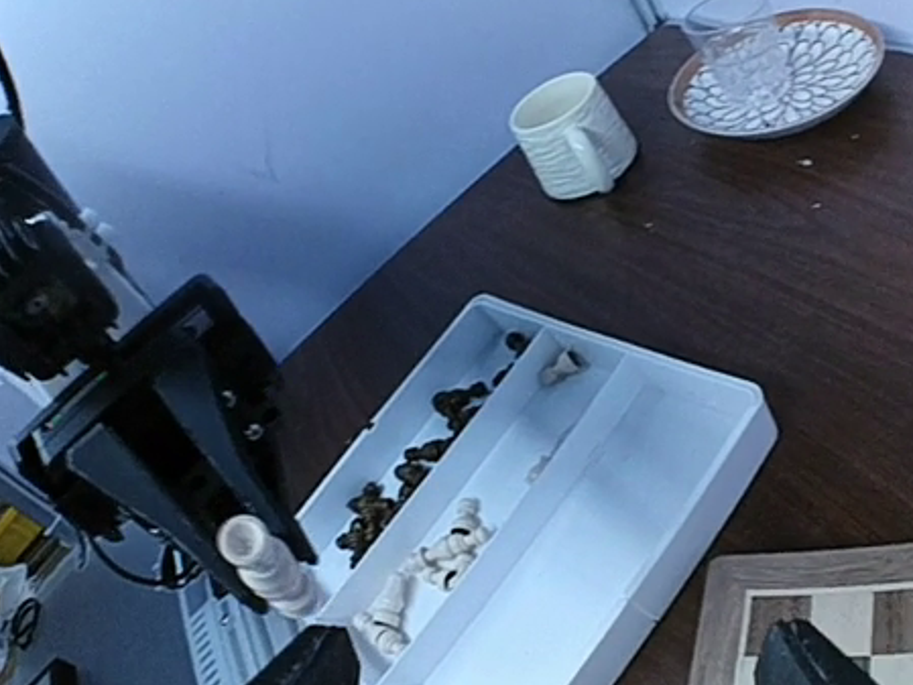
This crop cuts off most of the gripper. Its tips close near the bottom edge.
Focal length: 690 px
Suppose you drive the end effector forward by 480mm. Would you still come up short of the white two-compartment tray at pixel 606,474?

no

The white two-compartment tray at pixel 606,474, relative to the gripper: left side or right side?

right

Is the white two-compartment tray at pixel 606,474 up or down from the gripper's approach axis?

down

